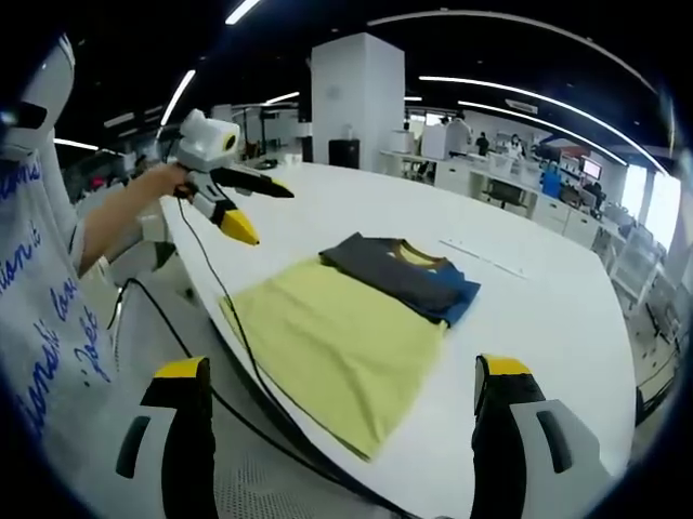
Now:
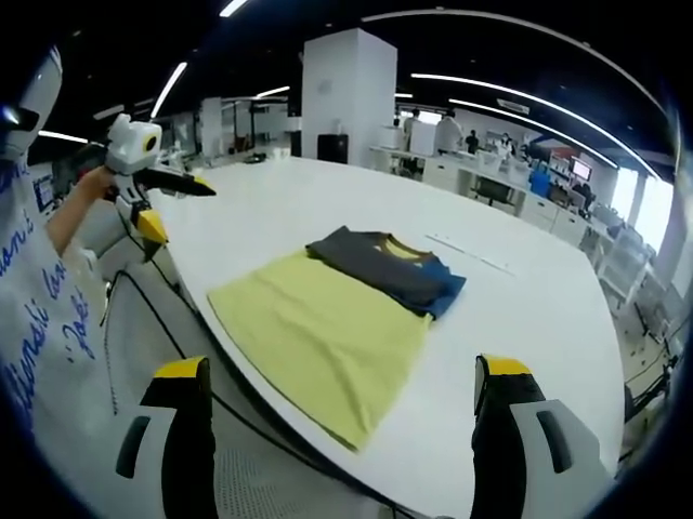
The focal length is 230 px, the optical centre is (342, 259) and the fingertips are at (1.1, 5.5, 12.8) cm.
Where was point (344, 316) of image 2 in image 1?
[358, 324]
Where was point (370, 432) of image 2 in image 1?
[382, 442]
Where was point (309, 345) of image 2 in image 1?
[322, 354]
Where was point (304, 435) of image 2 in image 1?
[317, 444]
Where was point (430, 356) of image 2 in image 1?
[444, 364]
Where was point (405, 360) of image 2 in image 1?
[419, 368]
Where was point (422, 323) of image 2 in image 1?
[437, 331]
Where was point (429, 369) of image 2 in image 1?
[443, 377]
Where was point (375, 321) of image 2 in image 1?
[389, 329]
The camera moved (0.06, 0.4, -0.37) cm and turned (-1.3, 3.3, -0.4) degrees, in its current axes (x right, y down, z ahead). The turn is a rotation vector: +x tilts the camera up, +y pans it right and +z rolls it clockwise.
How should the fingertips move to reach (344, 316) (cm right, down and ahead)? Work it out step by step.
In image 1: (358, 324)
Lens distortion: small
With the camera's turn undone = (358, 324) rotated by (1.3, -3.3, 0.4) degrees = (344, 318)
Shift in y = 318 - 316 = 2 px, too small to triangulate
Depth ≈ 36.6 cm
Right of the camera ≈ 0.4 cm
Down from the camera ≈ 9.2 cm
Offset = (right, down, depth) - fingertips = (0.4, 9.2, 36.6) - (1.1, 5.5, 12.8) = (-0.7, 3.7, 23.8) cm
Between the fingers? no
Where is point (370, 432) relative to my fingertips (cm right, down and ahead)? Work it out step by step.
In image 1: (382, 442)
Lens distortion: too large to triangulate
Depth ≈ 20.7 cm
Right of the camera ≈ 3.2 cm
Down from the camera ≈ 19.9 cm
Offset = (right, down, depth) - fingertips = (3.2, 19.9, 20.7) - (1.1, 5.5, 12.8) = (2.1, 14.4, 7.9) cm
Between the fingers? no
